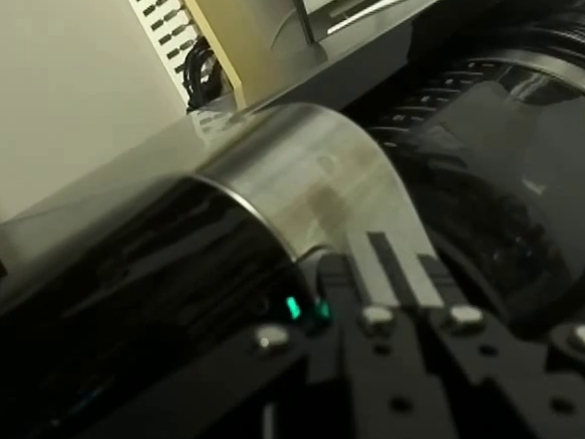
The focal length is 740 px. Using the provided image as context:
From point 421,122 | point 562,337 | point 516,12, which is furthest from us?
point 516,12

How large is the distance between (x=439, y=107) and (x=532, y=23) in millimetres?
68

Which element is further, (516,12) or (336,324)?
(516,12)

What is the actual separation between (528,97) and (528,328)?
0.097 m

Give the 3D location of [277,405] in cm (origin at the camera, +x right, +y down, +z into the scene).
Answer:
(-0.3, 2.9, 11.7)

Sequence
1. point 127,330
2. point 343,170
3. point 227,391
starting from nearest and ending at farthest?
1. point 227,391
2. point 127,330
3. point 343,170

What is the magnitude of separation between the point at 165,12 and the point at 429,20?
310mm

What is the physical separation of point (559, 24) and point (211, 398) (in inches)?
10.98

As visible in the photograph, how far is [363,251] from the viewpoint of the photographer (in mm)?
162

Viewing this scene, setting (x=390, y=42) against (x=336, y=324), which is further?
(x=390, y=42)

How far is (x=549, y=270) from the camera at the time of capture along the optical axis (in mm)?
282

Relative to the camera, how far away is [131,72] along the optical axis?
0.600 metres

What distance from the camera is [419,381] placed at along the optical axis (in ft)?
0.347

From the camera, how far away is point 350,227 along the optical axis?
0.176m

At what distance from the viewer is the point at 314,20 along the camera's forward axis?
2.114 feet

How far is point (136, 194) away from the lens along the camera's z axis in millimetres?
176

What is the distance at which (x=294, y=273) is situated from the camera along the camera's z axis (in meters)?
0.166

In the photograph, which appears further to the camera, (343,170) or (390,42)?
(390,42)

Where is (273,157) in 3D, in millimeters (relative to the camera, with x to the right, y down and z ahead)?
(-5, -15, 179)

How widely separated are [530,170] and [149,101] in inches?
15.30

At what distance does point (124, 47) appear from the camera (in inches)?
23.56

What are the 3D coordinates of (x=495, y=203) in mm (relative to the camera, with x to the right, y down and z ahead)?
(75, -6, 282)

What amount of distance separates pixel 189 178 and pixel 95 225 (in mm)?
24
